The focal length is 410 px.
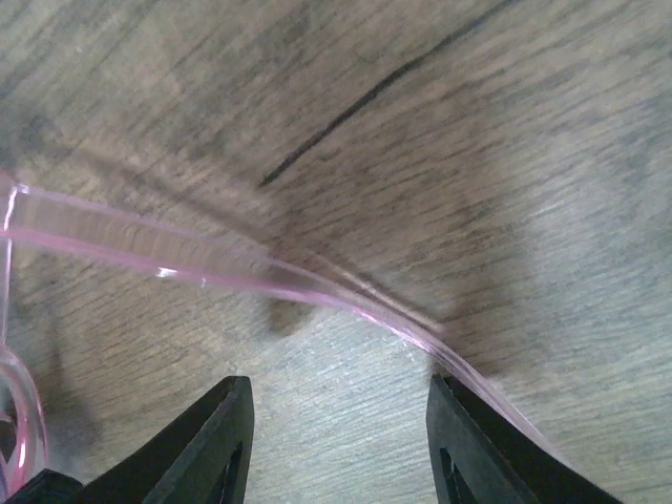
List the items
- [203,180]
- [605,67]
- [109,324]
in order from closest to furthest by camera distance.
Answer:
[605,67] < [203,180] < [109,324]

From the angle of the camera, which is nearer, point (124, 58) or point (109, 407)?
point (124, 58)

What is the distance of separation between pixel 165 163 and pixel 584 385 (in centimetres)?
10.9

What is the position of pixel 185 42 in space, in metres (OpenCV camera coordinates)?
(-0.029, -0.042, 0.080)

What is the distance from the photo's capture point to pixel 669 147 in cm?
7.2

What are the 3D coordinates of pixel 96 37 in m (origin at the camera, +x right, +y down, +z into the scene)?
(-0.049, -0.044, 0.083)

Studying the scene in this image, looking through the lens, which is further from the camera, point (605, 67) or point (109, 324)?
point (109, 324)

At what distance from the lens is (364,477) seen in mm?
121

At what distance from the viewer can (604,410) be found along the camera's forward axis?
0.096 metres

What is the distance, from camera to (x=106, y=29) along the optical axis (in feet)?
0.270

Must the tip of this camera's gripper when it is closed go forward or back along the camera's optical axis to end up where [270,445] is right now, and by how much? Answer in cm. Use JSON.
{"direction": "forward", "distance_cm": 2.8}

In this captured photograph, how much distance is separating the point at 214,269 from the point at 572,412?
94mm

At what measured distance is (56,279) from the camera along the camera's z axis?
0.112 m

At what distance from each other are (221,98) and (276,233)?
0.031m

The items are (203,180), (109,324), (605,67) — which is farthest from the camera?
(109,324)

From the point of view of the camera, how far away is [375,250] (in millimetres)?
91

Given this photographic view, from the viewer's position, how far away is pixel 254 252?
97 millimetres

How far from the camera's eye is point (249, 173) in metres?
0.089

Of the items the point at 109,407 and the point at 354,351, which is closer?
the point at 354,351

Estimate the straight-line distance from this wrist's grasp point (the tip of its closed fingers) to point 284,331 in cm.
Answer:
2.2

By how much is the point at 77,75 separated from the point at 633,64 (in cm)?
10.8

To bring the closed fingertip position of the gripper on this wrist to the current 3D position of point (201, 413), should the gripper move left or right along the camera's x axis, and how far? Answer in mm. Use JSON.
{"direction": "left", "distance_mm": 25}

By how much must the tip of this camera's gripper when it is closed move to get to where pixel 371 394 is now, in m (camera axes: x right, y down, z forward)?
(0.008, 0.003, 0.012)

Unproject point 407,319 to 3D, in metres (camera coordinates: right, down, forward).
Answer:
(0.017, 0.016, 0.096)

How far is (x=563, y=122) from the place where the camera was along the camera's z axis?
7.3 centimetres
